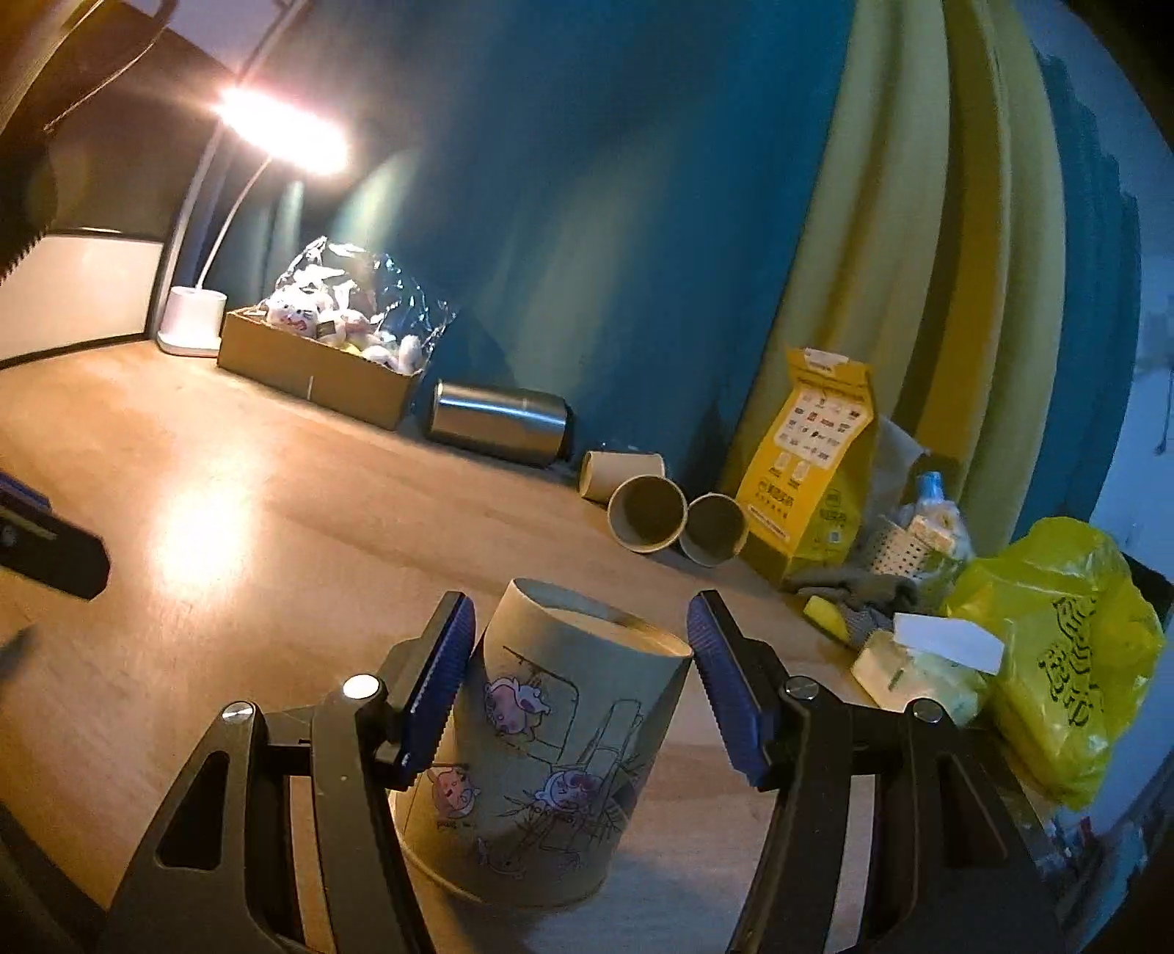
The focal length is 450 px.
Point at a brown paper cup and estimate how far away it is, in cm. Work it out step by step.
Pixel: (646, 511)
Endpoints: (607, 514), (686, 514)
Span in pixels = 686 - 607 = 79 px
True span ≈ 7.4 cm
Depth = focal length × true span / span in pixels = 450 × 7.4 / 79 = 42.2 cm
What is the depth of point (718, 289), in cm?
56.1
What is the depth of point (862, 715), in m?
0.068
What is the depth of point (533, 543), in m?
0.358
